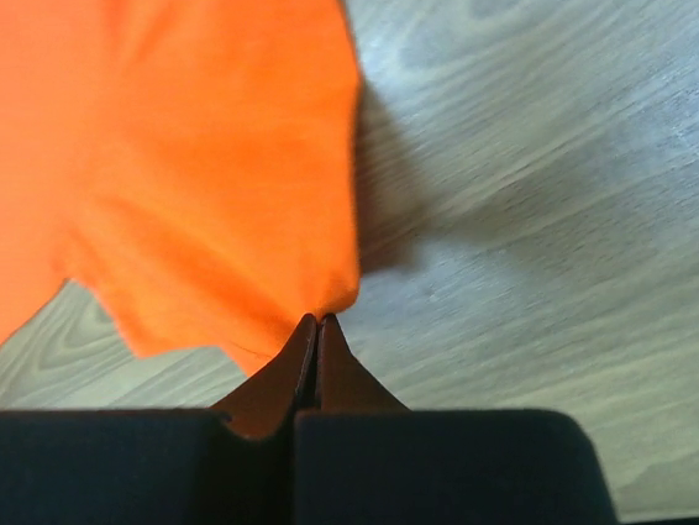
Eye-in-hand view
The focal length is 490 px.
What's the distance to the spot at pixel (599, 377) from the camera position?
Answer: The depth is 16.7 cm.
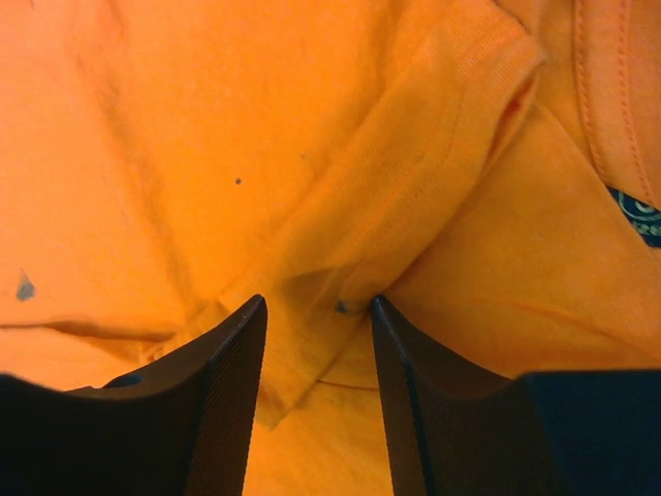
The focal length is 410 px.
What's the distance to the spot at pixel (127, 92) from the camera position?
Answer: The depth is 17.3 cm.
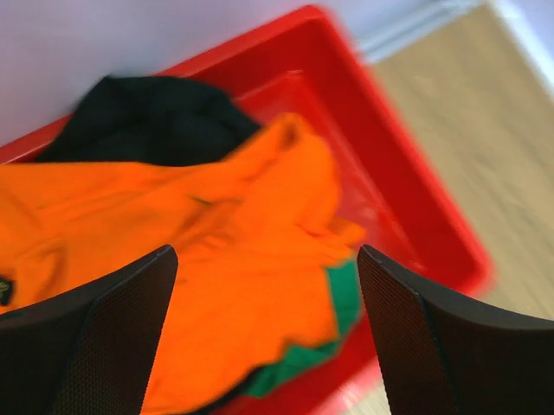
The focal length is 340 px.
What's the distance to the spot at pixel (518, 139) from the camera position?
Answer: The depth is 41.6 cm.
